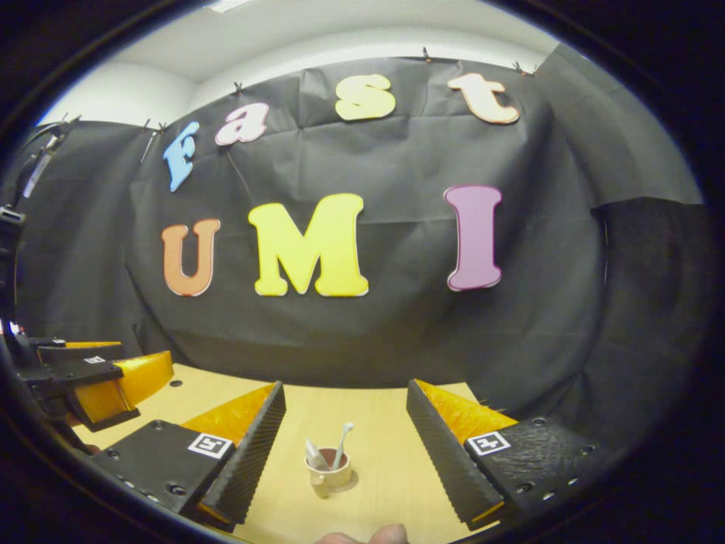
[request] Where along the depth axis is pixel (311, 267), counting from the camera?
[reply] 666 millimeters
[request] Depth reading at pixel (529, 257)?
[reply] 575 millimeters
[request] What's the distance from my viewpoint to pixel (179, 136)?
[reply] 732 millimeters
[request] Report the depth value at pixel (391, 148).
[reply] 649 millimeters
